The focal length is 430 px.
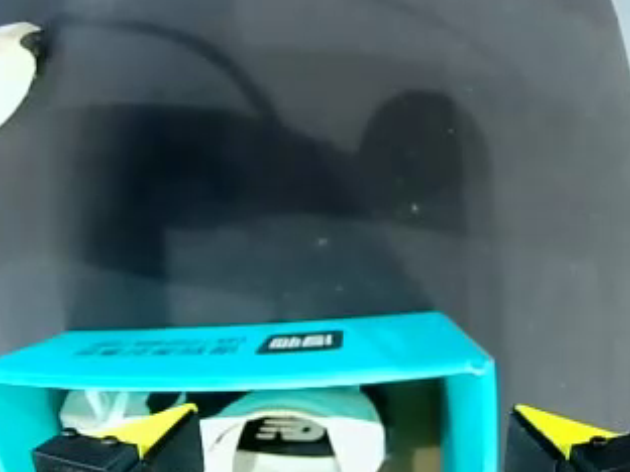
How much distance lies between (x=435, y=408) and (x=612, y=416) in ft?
0.656

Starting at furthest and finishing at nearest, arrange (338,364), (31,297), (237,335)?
(31,297) → (237,335) → (338,364)

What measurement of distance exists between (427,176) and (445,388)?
6.99 inches

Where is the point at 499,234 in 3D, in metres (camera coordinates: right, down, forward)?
(0.156, -0.002, 0.340)

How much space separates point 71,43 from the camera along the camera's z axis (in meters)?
0.378

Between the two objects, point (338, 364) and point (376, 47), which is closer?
point (338, 364)

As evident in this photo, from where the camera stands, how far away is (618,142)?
32.8cm

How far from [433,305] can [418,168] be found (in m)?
0.116

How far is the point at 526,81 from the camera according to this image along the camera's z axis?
0.337 meters

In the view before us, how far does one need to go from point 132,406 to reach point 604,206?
439 millimetres

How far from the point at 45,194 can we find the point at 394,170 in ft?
1.144

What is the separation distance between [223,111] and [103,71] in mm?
146

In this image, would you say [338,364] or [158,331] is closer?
[338,364]

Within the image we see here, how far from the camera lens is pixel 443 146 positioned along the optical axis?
344mm

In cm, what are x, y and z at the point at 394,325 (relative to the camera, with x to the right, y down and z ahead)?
(5.9, 6.7, 30.8)

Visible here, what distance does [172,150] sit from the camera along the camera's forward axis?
36.6cm

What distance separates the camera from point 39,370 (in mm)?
248

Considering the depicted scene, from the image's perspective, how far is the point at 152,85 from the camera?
0.368 metres

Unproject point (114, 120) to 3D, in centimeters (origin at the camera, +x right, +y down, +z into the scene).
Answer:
(-19.6, -11.2, 37.2)

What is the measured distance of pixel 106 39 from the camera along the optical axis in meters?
0.374

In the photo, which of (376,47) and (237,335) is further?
(376,47)

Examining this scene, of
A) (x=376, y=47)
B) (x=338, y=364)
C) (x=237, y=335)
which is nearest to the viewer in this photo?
(x=338, y=364)

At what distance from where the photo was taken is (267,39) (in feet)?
1.173
